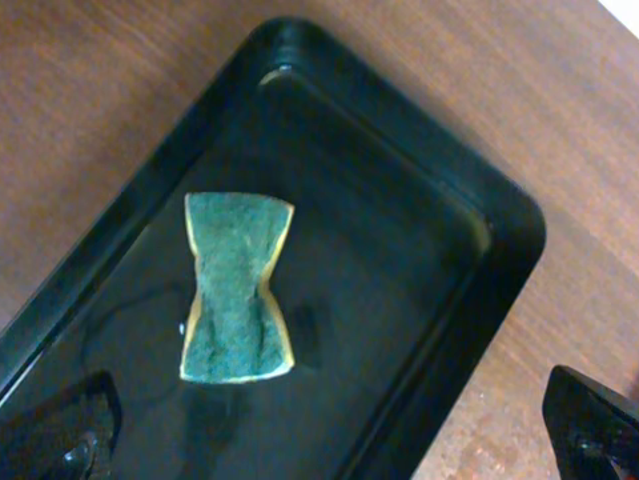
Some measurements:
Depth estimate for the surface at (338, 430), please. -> About 9.5 in
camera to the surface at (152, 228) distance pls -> About 9.2 in
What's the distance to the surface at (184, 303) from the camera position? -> About 9.2 in
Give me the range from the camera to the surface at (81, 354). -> About 8.7 in
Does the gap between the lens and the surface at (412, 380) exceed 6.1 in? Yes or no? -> Yes
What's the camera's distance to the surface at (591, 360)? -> About 10.8 in
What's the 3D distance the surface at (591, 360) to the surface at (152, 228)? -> About 11.2 in
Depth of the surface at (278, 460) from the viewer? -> About 9.2 in
